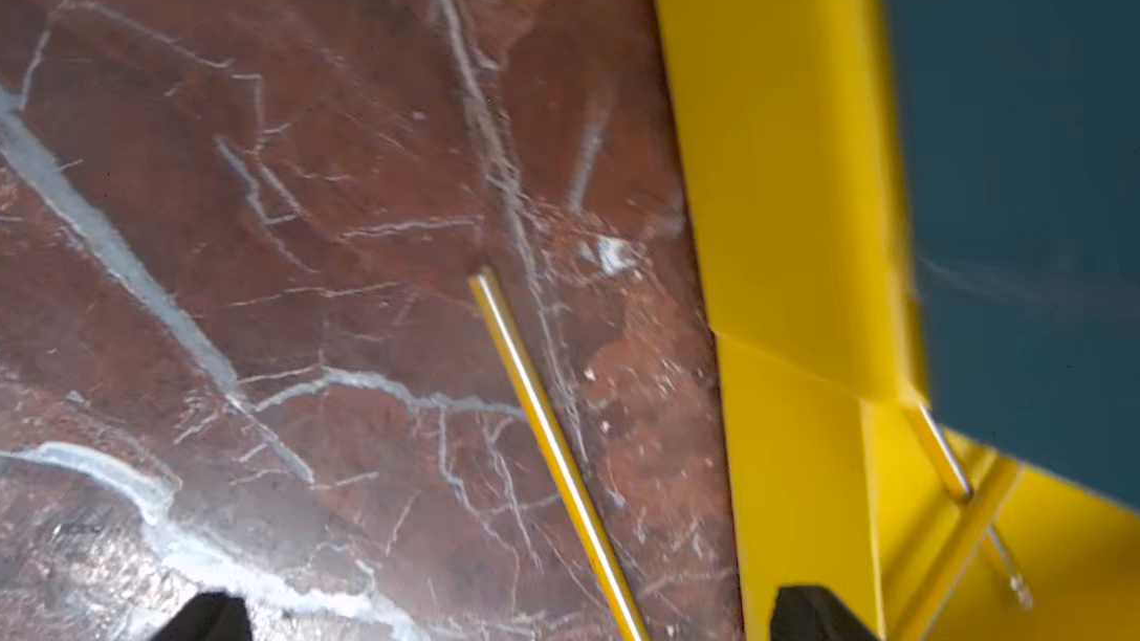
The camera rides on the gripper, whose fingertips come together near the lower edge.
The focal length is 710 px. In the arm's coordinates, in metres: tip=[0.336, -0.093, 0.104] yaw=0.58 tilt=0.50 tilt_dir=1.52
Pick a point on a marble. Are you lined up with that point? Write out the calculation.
Marble: at (84, 1)
Where the gripper would land: (398, 405)
Error right in the picture ≈ -0.069 m
Error up in the picture ≈ 0.094 m
Picture right, in the arm's axes = (cos(yaw), sin(yaw)) = (cos(0.58), sin(0.58)) = (0.836, 0.548)
Picture up, in the arm's axes = (-sin(yaw), cos(yaw)) = (-0.548, 0.836)
Move = error right × picture right + error up × picture up = -0.069 × (0.836, 0.548) + 0.094 × (-0.548, 0.836) = (-0.109, 0.041) m
Target = tip + move = (0.336, -0.093) + (-0.109, 0.041) = (0.227, -0.052) m
Distance to move = √((-0.109)² + 0.041²) = 0.116 m
Lined up (within 0.02 m)? 0.116 ≥ 0.02, so no
